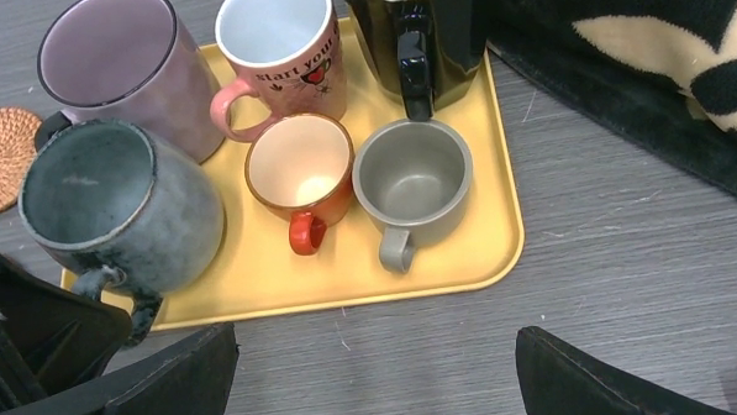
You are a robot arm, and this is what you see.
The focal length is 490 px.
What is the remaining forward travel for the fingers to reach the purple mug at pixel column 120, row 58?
9.4 in.

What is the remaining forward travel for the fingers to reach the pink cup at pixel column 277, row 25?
9.0 in.

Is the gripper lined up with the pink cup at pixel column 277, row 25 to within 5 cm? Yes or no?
No.

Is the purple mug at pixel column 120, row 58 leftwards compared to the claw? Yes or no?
Yes.

